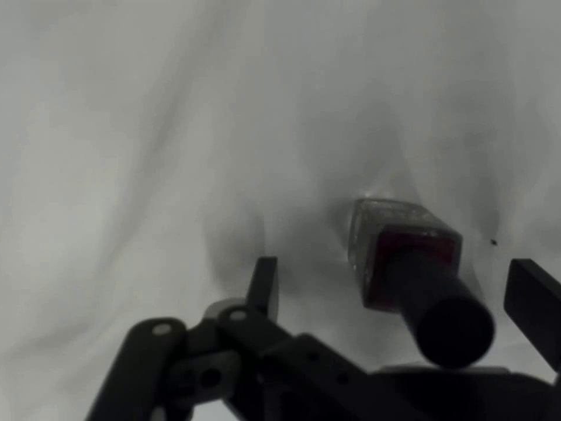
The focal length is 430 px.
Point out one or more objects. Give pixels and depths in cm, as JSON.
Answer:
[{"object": "nail polish bottle", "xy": [415, 245], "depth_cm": 12.4}]

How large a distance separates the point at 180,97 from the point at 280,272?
7.7cm

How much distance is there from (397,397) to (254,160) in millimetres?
108

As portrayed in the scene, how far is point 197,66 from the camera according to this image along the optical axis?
15.8 centimetres

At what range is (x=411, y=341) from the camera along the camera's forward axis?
17.8cm

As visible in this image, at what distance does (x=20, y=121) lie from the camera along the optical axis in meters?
0.17

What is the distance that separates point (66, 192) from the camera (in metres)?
0.17

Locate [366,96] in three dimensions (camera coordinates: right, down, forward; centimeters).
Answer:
(3.2, -4.2, 15.6)

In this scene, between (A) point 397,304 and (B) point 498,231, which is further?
(B) point 498,231

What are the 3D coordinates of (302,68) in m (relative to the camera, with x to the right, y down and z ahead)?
(0.008, -0.052, 0.155)

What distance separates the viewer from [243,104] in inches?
6.29

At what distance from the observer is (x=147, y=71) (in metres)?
0.16

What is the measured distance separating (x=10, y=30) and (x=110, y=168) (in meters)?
0.06

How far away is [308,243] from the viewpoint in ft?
0.56

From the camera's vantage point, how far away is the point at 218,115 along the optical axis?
16.1cm

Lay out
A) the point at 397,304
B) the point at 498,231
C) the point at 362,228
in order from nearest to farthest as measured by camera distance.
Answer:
the point at 397,304, the point at 362,228, the point at 498,231

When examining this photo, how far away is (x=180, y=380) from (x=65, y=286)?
0.10m

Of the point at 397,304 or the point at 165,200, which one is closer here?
the point at 397,304
